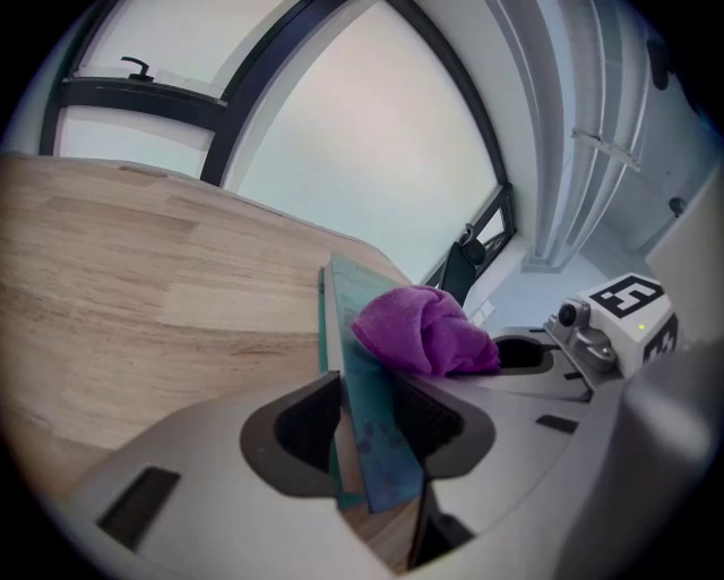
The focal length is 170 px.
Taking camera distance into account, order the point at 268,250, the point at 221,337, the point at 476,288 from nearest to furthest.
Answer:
the point at 221,337
the point at 268,250
the point at 476,288

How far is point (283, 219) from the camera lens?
0.322 meters

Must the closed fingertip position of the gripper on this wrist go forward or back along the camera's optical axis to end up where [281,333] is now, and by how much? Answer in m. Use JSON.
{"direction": "forward", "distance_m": 0.019}

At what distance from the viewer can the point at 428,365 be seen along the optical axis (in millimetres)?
92

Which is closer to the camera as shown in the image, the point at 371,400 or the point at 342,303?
the point at 371,400

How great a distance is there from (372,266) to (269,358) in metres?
0.331

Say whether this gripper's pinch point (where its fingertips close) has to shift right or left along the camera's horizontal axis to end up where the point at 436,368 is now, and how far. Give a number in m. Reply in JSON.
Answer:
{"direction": "right", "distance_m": 0.035}

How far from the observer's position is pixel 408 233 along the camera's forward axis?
1.089 meters

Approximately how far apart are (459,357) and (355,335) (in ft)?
0.248

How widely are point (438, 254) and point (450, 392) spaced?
4.912 feet

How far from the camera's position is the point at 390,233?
1031 mm

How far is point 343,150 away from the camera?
23.77 inches

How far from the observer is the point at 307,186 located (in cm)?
65.5

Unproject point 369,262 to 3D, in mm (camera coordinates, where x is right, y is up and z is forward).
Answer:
(19, 67, 425)

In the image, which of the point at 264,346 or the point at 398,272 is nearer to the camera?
the point at 264,346

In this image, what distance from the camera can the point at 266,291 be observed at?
15.3 centimetres

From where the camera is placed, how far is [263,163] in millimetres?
518

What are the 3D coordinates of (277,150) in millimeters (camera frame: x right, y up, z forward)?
(-323, 533, 508)

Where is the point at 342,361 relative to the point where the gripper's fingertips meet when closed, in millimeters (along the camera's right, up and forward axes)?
(-22, 2, 4)

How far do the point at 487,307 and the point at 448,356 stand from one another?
2.279 m

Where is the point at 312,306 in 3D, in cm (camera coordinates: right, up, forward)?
(-5.3, -1.9, 17.8)

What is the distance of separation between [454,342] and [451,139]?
1169 millimetres

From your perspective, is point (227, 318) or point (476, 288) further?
point (476, 288)

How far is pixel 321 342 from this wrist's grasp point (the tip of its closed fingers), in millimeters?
58

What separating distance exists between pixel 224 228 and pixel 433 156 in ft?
3.435

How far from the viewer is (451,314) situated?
0.098 meters

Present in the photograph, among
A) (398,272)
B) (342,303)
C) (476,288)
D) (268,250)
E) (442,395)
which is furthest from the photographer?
(476,288)
